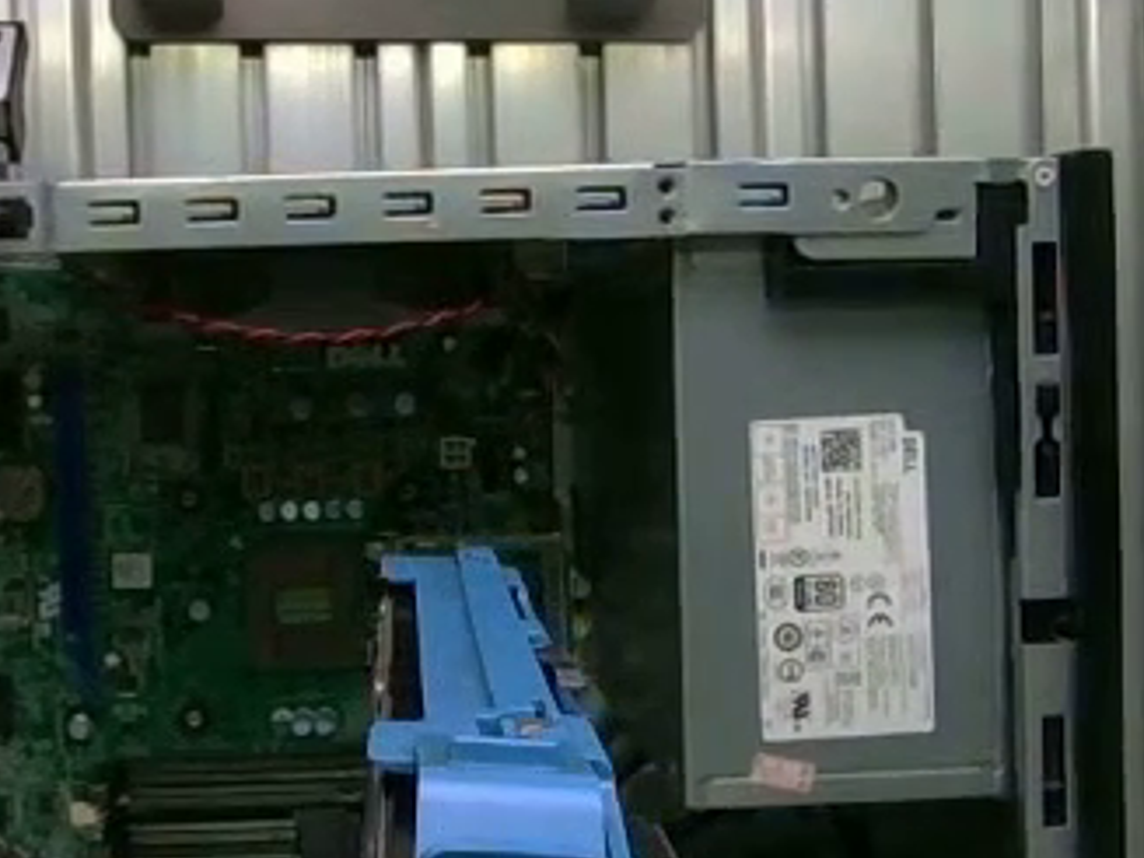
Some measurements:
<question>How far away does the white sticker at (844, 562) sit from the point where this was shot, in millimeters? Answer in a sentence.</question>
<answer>Seen from the camera, the white sticker at (844, 562) lies at a depth of 332 millimeters.</answer>
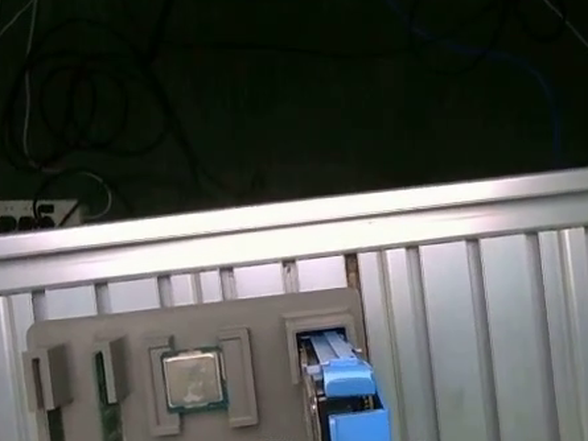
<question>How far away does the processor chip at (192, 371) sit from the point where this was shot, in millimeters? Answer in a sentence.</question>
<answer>Seen from the camera, the processor chip at (192, 371) lies at a depth of 310 millimeters.</answer>
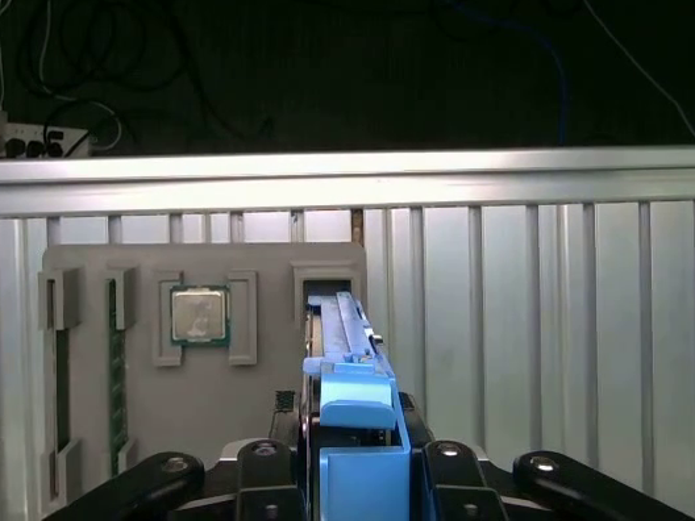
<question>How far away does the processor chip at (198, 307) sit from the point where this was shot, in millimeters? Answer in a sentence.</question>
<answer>Seen from the camera, the processor chip at (198, 307) lies at a depth of 322 millimeters.</answer>
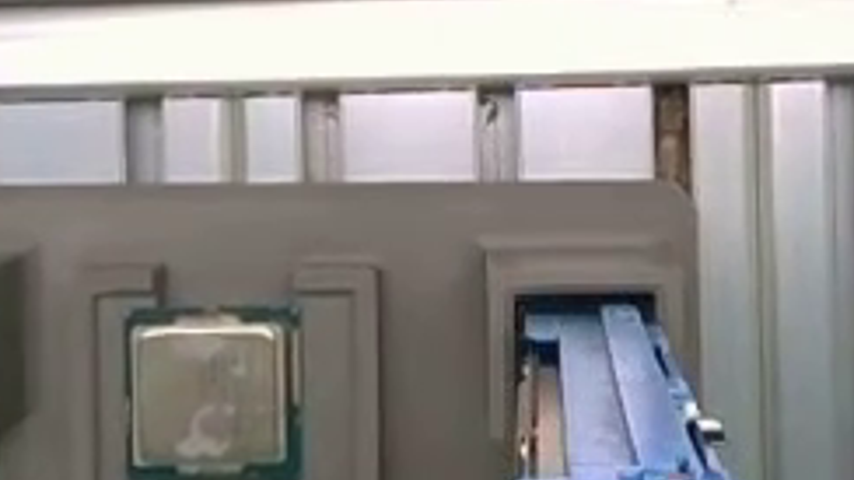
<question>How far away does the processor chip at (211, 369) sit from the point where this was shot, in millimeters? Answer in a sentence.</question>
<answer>Seen from the camera, the processor chip at (211, 369) lies at a depth of 292 millimeters.</answer>
